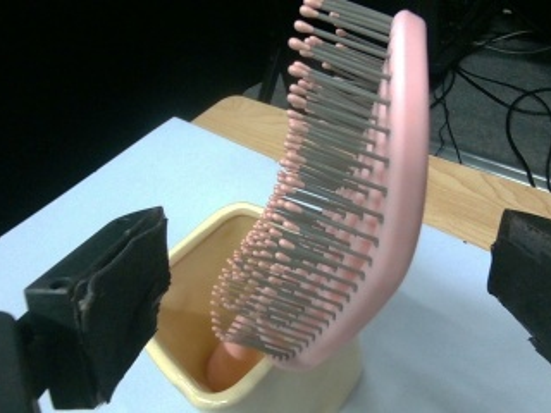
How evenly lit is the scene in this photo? The lighting is uneven, with a bright tabletop and a very dark area at the upper left.
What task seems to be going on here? The gripper seems to be putting a hairbrush into a cream container or taking it out.
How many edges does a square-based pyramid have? Eight edges
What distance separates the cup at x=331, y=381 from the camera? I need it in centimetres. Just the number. 18.2
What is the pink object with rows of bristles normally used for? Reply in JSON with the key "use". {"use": "brushing and detangling hair"}
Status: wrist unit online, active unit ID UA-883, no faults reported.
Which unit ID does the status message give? The status message gives the unit ID UA-883.
